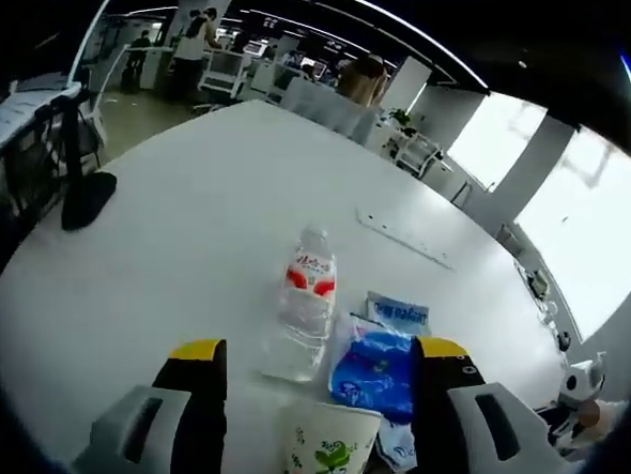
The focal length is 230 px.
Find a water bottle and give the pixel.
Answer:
[307, 297]

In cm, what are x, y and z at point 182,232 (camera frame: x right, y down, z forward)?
(-15.6, -0.6, 23.3)

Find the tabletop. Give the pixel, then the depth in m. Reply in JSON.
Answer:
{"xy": [206, 223], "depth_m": 0.259}

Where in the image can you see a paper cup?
(327, 453)

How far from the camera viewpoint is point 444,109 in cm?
412.7

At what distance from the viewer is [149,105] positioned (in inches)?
80.23

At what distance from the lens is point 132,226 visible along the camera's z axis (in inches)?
7.90

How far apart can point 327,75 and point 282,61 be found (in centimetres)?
69.7

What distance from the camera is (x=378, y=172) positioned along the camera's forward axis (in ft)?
2.333

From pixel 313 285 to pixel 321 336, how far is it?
0.045 metres

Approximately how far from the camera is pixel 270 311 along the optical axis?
0.711 feet

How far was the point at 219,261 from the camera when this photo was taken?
0.231 m

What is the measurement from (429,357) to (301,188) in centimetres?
37.3

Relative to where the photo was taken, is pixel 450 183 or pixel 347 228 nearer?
pixel 347 228

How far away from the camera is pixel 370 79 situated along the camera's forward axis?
6.504 feet

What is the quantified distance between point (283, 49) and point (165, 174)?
347.8 centimetres

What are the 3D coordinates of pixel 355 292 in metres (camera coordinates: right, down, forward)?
(0.052, 0.073, 0.287)

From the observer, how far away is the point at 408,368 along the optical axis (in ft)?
0.594

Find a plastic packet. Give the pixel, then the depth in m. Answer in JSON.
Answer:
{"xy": [375, 373], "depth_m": 0.174}

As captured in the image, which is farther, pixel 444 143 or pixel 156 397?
pixel 444 143

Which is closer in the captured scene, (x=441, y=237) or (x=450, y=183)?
(x=441, y=237)
